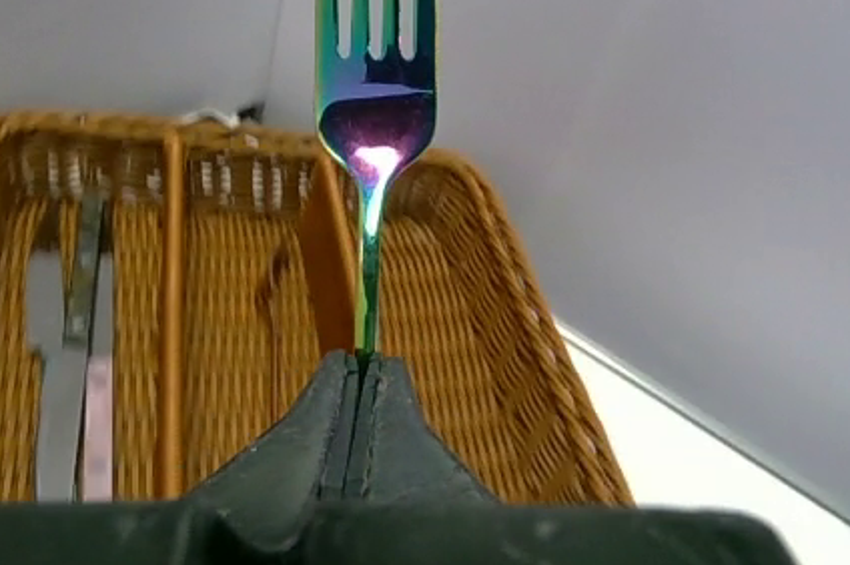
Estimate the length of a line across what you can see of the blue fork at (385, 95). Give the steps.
Physical size ≈ 2.4 cm
Opposite edges: (315, 95), (436, 95)
Apparent size = 436 - 315 = 121 px
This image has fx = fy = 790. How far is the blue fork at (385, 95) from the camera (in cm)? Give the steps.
Depth = focal length * physical size / apparent size = 790 * 2.4 / 121 = 15.7 cm
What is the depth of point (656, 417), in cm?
46.6
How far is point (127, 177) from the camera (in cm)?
45.1
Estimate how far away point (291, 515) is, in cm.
7.5
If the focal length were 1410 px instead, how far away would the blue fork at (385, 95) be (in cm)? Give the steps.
Depth = focal length * physical size / apparent size = 1410 * 2.4 / 121 = 28.0 cm
